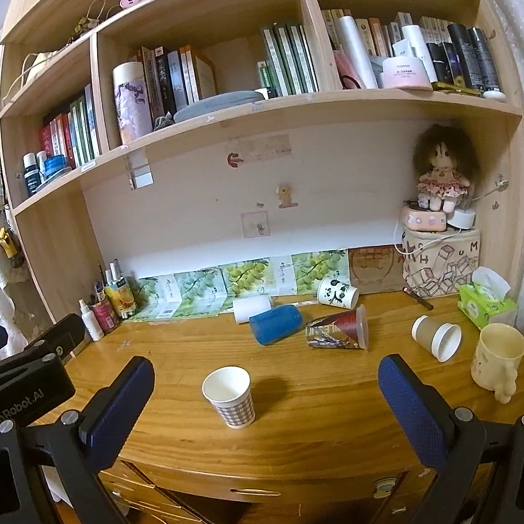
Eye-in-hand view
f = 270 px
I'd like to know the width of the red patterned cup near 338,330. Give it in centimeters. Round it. 7 centimeters
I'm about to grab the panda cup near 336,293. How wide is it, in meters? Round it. 0.07 meters
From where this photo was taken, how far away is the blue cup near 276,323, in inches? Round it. 22 inches
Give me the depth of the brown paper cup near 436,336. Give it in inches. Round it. 16 inches
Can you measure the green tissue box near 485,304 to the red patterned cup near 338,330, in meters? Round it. 0.33 meters
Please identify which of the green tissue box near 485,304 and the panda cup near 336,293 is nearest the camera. the green tissue box
